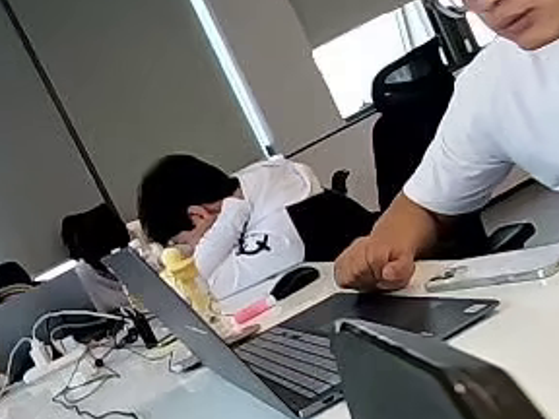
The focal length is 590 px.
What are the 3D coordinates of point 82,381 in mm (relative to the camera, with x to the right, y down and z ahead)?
(-445, 388, 1253)

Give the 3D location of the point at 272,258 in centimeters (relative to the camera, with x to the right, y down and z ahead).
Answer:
(-1.6, 11.9, 144.0)

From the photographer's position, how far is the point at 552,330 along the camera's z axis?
0.575 metres

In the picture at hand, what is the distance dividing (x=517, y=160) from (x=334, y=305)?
34.0 cm

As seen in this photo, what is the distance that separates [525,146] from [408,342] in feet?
3.066

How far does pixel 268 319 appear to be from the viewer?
106.4 centimetres

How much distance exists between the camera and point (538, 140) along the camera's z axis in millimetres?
934

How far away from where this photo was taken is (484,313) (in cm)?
66.5

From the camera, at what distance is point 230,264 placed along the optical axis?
1477 millimetres

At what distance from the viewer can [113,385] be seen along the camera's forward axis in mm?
1095

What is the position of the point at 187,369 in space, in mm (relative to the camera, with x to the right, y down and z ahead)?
(-155, 275, 980)

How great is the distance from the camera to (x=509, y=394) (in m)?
0.070

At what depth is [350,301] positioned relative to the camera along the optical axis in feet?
3.057

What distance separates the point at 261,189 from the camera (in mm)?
1512

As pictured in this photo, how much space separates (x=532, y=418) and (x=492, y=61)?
964mm
